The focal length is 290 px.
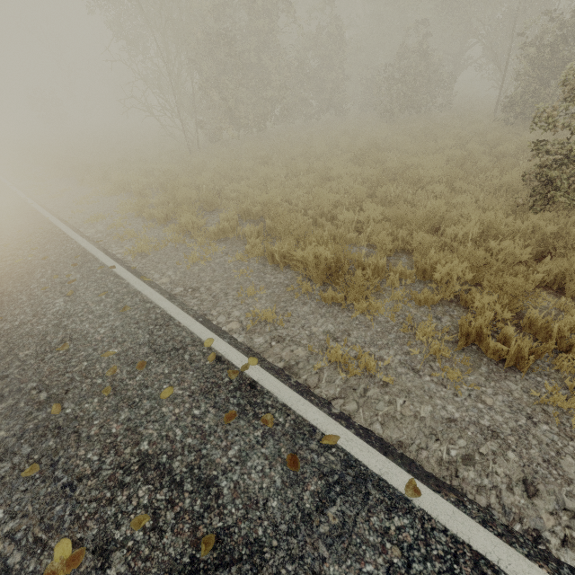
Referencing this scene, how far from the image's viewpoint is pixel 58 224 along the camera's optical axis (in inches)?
308

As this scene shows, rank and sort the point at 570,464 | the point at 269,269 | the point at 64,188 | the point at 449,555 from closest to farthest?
the point at 449,555 → the point at 570,464 → the point at 269,269 → the point at 64,188

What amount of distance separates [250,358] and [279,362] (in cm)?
36

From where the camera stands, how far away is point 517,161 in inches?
356

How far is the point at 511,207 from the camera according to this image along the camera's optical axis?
5.89m

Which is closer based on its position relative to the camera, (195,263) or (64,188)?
(195,263)

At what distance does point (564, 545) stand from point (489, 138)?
13.5 meters

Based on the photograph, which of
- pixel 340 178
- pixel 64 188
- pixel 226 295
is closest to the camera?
pixel 226 295

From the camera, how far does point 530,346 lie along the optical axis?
300 centimetres

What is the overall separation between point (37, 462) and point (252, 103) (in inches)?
710

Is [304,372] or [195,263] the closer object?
[304,372]

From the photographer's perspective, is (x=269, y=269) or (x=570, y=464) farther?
(x=269, y=269)

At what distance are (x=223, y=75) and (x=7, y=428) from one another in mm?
16104

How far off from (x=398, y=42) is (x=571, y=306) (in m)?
27.4

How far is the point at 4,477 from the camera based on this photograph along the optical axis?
2402mm

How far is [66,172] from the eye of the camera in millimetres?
13461

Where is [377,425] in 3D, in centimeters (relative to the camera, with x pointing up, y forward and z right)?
(-130, 271, 85)

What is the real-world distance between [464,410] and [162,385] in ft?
10.1

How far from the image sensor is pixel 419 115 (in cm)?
1789

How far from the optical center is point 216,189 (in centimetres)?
946

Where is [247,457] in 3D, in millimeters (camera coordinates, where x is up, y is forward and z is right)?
(-1432, 2418, -336)

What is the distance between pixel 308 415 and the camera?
272 cm

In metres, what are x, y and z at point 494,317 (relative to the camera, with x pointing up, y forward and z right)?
(-0.36, 3.41, 2.46)
